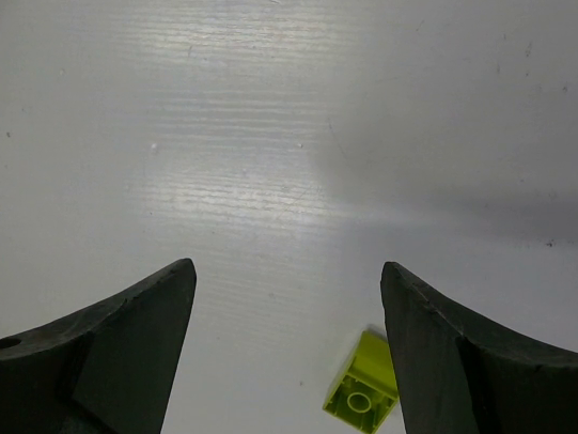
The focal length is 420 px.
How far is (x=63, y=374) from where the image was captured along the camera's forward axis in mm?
70

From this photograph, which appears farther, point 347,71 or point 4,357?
point 347,71

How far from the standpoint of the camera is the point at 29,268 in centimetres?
30.5

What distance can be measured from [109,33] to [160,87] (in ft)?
0.132

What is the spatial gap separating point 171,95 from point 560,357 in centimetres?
21.5

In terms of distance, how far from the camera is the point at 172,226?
255 mm

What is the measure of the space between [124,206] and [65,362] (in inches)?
8.04

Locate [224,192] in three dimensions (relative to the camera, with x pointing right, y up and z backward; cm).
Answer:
(-3.6, 1.4, -23.8)

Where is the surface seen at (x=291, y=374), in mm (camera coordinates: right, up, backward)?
(1, -99, -264)

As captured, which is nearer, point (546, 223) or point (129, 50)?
point (546, 223)

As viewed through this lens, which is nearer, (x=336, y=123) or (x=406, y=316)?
(x=406, y=316)

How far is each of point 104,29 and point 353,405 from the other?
0.811 ft

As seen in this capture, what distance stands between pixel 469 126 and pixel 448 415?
146 mm

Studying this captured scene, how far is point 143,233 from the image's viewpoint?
26.4 centimetres

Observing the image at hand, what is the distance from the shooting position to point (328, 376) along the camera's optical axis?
256 millimetres

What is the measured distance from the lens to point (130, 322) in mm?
96

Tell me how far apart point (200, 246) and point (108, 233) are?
0.216ft

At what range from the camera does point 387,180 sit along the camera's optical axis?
20.8 cm

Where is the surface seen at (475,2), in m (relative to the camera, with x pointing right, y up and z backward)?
(0.079, 0.091, -0.174)

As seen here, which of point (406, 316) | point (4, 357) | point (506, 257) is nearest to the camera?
point (4, 357)

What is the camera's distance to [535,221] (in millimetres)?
193

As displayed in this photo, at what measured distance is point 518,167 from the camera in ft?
0.617

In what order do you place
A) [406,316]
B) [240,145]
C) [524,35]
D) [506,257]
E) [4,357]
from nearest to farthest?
[4,357] → [406,316] → [524,35] → [506,257] → [240,145]
